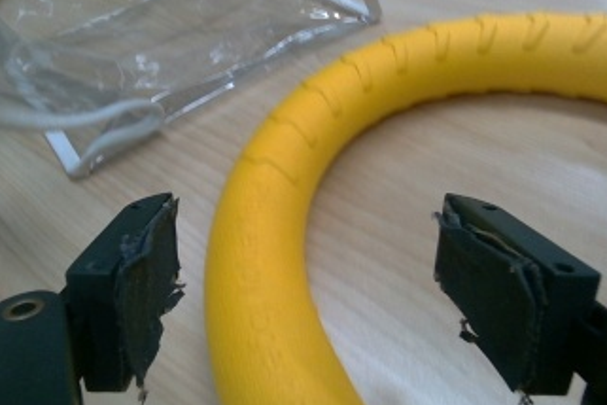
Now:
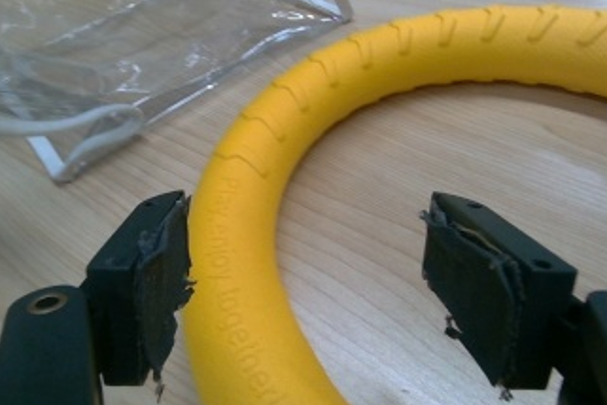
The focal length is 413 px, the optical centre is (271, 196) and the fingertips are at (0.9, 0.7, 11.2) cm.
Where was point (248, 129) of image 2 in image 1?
[279, 133]
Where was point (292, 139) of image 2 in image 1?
[322, 144]
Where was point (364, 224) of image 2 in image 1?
[395, 236]
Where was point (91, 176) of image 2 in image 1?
[108, 173]
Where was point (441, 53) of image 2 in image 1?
[479, 61]
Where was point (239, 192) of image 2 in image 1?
[268, 198]
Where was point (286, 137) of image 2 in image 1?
[317, 142]
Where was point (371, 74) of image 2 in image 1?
[405, 79]
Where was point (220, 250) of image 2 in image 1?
[249, 261]
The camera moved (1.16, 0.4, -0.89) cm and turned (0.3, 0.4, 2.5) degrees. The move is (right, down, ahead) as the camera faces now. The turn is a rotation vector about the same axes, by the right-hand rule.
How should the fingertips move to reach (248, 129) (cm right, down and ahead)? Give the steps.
Same point in image 1: (279, 133)
Lens distortion: small
Corrected for the turn = (279, 133) rotated by (-0.3, -0.4, -2.5) degrees = (273, 135)
Disparity in x = 273 - 248 = 25 px
Pixels from centre = 273 - 271 = 2 px
Depth = (focal length * move right - pixels from centre * move ahead) / disparity = (413 * 1.16 - 2 * (-0.89)) / 25 = (479.08 - (-1.78)) / 25 = 480.86 / 25 = 19.2 cm
Right of the camera = (x - centre x) * depth / focal length = (248 - 271) * 19.2 / 413 = -1.1 cm
Down from the camera = (y - centre y) * depth / focal length = (129 - 196) * 19.2 / 413 = -3.1 cm
From the fingertips = (right, down, depth) - fingertips = (-1.1, -3.1, 19.2) - (0.9, 0.7, 11.2) = (-2.0, -3.8, 8.0) cm
Is that point where the fingertips would close? no
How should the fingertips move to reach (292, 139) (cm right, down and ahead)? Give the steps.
Same point in image 1: (322, 144)
Lens distortion: small
Corrected for the turn = (322, 144) rotated by (-0.3, -0.4, -2.5) degrees = (317, 144)
Disparity in x = 317 - 292 = 25 px
Pixels from centre = 317 - 271 = 46 px
Depth = (focal length * move right - pixels from centre * move ahead) / disparity = (413 * 1.16 - 46 * (-0.89)) / 25 = (479.08 - (-40.94)) / 25 = 520.02 / 25 = 20.8 cm
Right of the camera = (x - centre x) * depth / focal length = (292 - 271) * 20.8 / 413 = 1.1 cm
Down from the camera = (y - centre y) * depth / focal length = (139 - 196) * 20.8 / 413 = -2.9 cm
From the fingertips = (right, down, depth) - fingertips = (1.1, -2.9, 20.8) - (0.9, 0.7, 11.2) = (0.2, -3.6, 9.6) cm
Is that point where the fingertips would close? no
